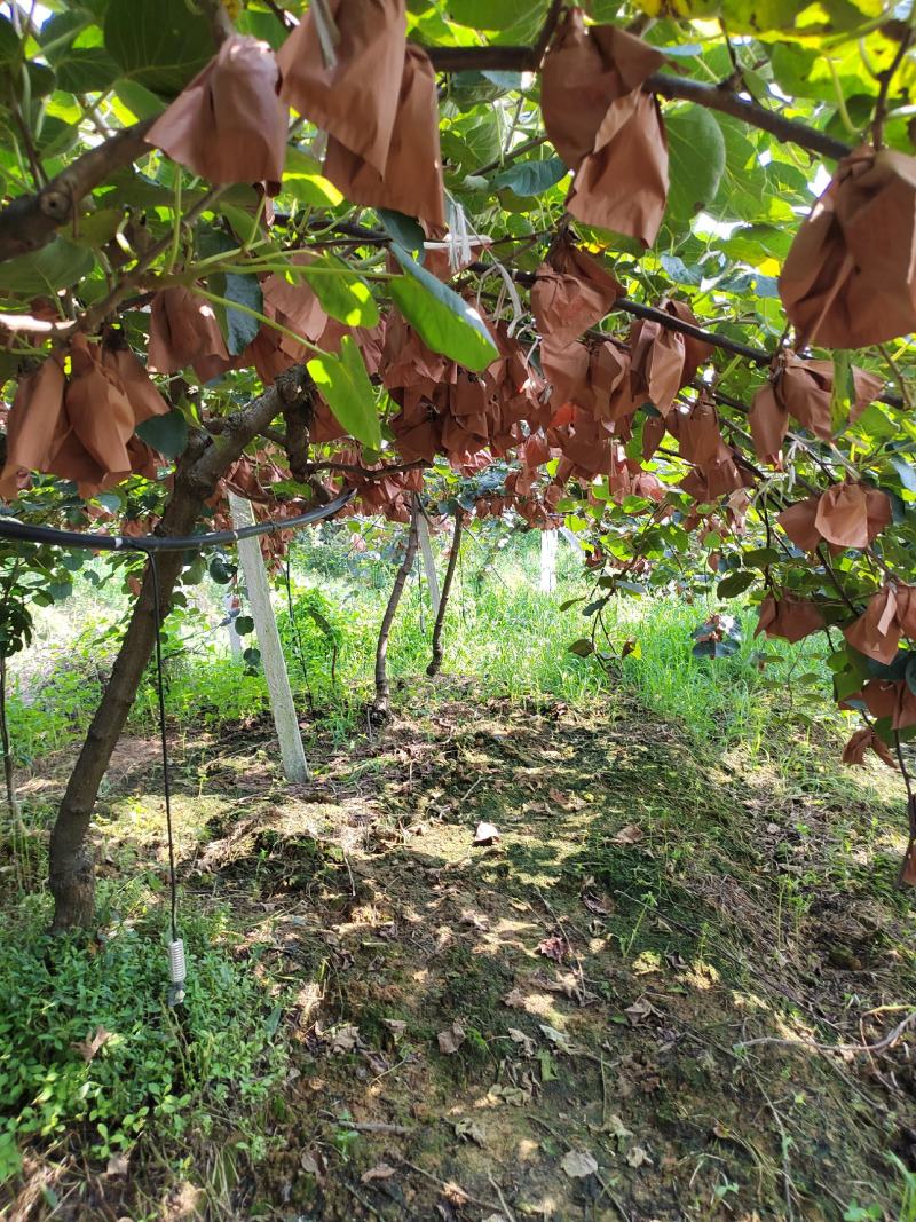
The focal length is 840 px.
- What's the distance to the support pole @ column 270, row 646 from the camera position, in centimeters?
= 356.6
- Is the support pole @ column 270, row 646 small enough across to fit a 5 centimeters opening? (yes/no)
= No
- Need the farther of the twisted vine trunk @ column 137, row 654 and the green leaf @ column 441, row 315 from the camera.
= twisted vine trunk
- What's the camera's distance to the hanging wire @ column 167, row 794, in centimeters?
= 179.1
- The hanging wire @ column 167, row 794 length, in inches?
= 39.0
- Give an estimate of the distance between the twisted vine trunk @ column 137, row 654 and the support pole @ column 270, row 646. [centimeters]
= 151.3
